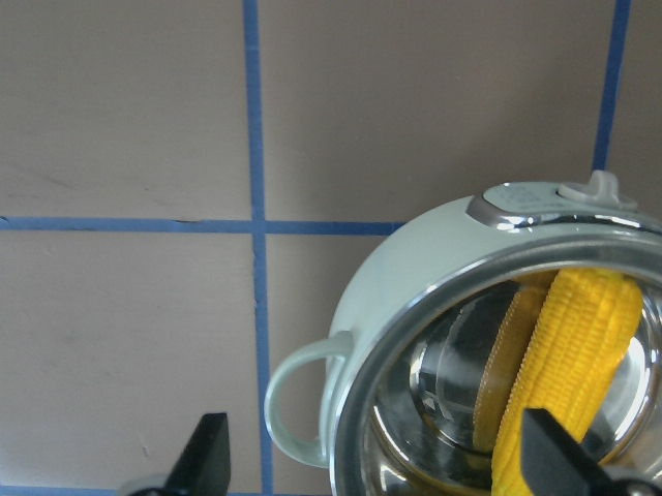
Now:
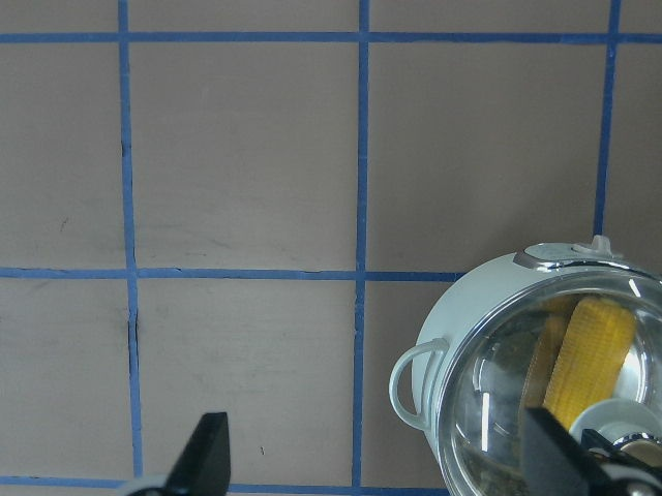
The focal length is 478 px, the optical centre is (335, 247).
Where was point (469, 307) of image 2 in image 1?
[391, 284]
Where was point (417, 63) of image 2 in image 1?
out of view
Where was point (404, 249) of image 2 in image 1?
[320, 189]
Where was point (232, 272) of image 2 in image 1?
[76, 222]
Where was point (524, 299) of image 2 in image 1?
[476, 275]
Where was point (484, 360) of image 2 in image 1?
[423, 348]
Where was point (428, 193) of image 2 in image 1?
[354, 106]
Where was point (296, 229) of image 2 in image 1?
[162, 161]
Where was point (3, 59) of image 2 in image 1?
out of view
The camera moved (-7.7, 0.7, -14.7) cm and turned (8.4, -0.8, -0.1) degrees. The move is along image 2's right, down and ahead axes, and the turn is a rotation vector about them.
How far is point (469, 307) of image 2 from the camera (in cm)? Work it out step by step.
Same point in image 1: (391, 284)
Lens distortion: small
With the camera's turn undone = (391, 284) rotated by (-8.4, 0.8, 0.1) degrees = (399, 356)
Shift in x = 399 - 469 = -70 px
Pixels from centre = 399 - 335 = 64 px
Depth = (focal length * move right - pixels from centre * move ahead) / shift = (478 * (-7.7) - 64 * (-14.7)) / (-70) = (-3680.6 - (-940.8)) / (-70) = -2739.8 / (-70) = 39.1 cm
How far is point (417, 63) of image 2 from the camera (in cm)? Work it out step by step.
Same point in image 1: out of view, so can't triangulate
Estimated depth ≈ 47.2 cm
